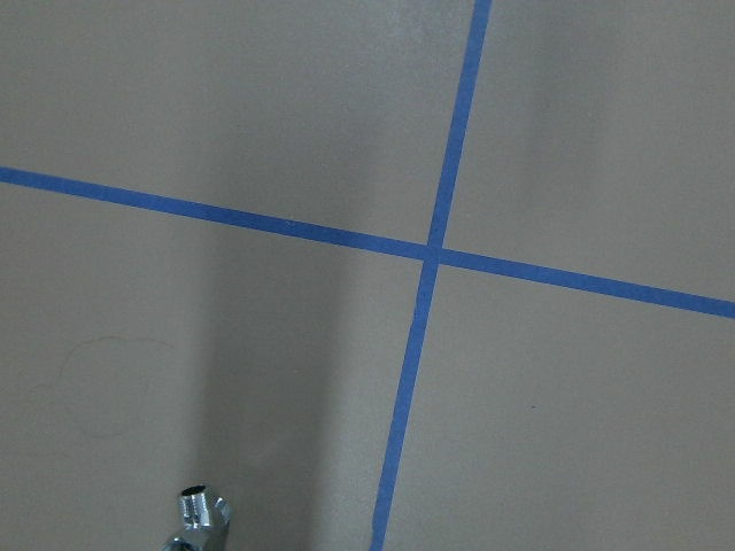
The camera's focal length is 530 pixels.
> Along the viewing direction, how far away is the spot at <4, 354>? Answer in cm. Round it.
36cm
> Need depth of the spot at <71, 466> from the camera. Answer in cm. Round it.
36cm
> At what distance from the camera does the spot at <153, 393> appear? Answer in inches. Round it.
14in
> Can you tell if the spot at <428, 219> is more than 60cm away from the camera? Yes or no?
no
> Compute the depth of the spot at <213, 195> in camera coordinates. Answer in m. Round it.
0.34m
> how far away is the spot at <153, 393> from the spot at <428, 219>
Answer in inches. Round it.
9in
